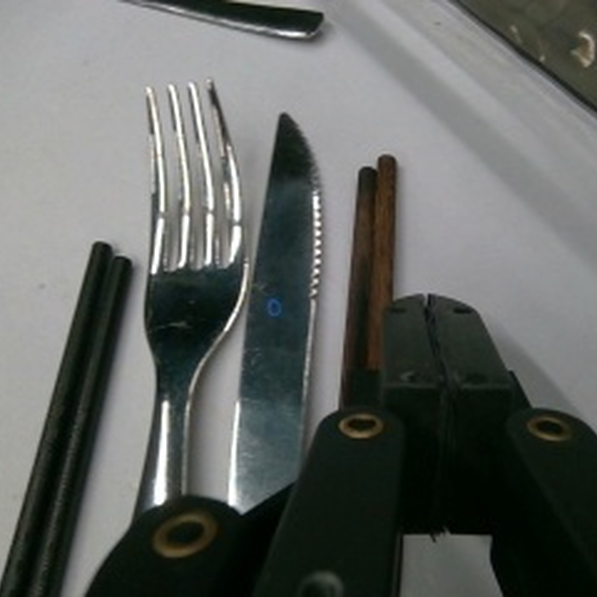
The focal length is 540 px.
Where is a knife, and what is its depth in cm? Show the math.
Position in the image: (279, 337)
Edges: (247, 310), (314, 317)
Span in the image = √((314 − 247)² + (317 − 310)²) = 67 px
Physical span ≈ 1.5 cm
Depth = focal length × physical span ÷ span in the image = 540 × 1.5 ÷ 67 = 12.1 cm
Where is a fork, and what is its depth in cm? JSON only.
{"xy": [185, 292], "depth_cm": 12.2}
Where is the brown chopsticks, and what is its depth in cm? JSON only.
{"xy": [371, 267], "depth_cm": 12.2}
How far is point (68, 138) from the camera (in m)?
0.149
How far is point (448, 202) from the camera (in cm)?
12.8
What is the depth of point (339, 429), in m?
0.067
